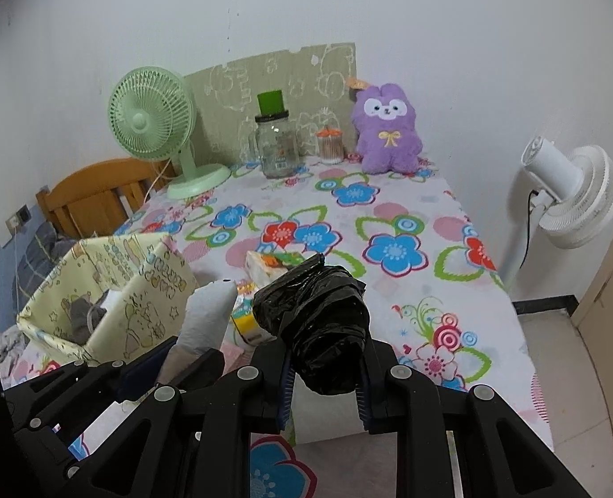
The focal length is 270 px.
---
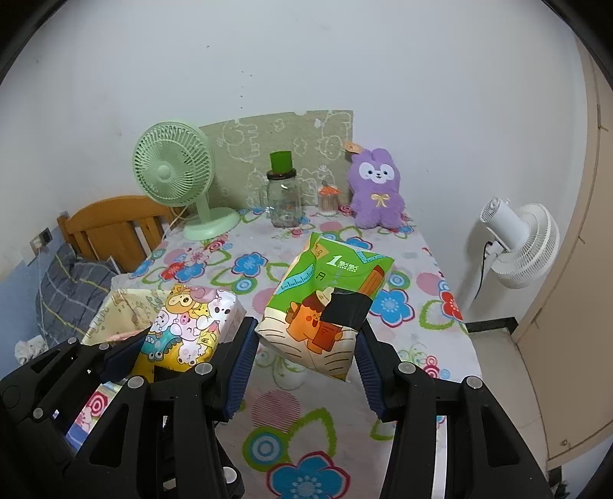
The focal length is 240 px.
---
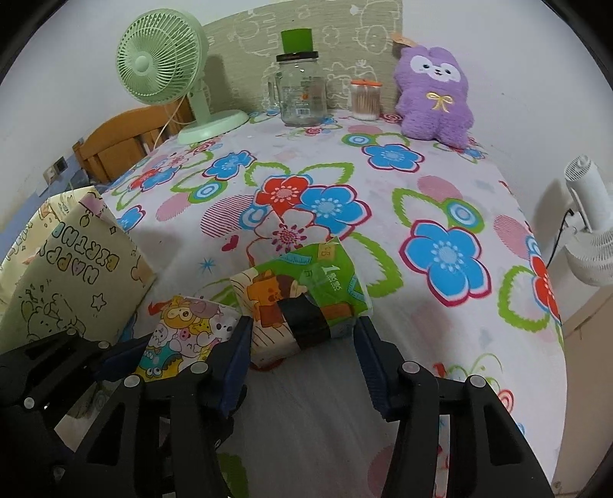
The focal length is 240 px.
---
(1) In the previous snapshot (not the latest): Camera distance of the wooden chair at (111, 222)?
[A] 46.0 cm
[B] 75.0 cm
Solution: B
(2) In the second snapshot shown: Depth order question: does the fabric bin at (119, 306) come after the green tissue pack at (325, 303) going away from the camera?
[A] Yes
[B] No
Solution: A
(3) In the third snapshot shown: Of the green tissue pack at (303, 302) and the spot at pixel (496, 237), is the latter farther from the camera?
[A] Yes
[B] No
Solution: A
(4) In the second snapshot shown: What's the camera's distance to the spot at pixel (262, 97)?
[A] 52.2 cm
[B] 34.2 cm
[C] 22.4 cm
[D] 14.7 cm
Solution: A
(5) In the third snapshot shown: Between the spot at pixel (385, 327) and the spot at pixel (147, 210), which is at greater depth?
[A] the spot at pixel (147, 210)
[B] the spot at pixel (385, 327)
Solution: A
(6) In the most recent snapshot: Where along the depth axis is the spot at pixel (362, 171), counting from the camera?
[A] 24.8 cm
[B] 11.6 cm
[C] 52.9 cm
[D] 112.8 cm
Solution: A
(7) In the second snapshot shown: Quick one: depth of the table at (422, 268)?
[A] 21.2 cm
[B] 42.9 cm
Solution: B
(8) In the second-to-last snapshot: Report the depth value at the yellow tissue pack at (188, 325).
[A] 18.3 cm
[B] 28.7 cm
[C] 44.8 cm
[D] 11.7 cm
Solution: D
